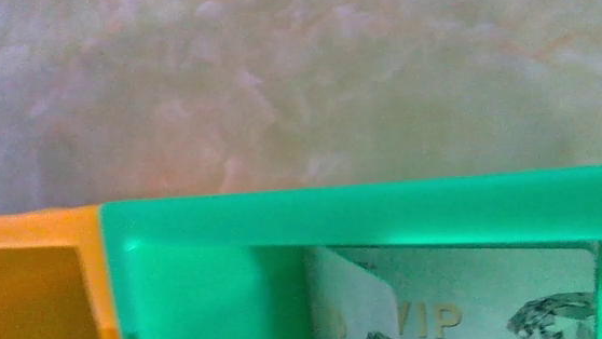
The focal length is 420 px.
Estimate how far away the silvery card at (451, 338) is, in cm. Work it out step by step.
True size ≈ 9.0 cm
Edges: (317, 338), (596, 338)
Size in pixels = 596 - 317 = 279 px
Distance = focal length × true size / size in pixels = 420 × 9.0 / 279 = 13.5 cm
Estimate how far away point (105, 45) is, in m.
0.199
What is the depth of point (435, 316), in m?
0.131
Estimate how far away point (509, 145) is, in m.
0.129
